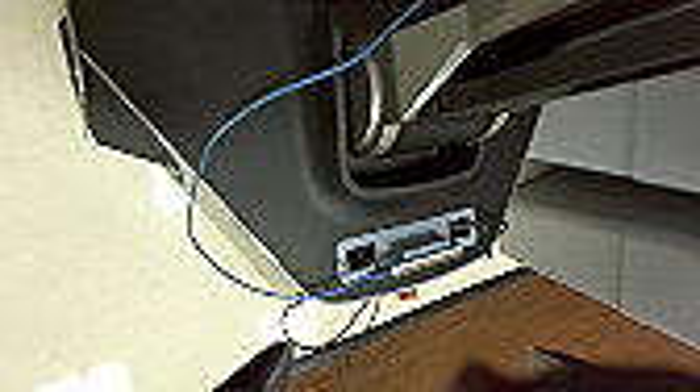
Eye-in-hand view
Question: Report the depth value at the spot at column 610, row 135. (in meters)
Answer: 0.771 m

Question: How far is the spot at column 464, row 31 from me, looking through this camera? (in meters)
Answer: 0.284 m

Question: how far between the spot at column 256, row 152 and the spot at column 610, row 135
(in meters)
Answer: 0.740 m

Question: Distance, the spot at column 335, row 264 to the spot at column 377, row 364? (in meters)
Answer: 0.661 m

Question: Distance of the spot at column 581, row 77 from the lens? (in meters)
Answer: 0.212 m

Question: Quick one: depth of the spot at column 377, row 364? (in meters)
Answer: 0.989 m

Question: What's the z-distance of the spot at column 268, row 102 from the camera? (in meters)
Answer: 0.382 m

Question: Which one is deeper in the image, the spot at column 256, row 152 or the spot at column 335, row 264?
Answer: the spot at column 335, row 264

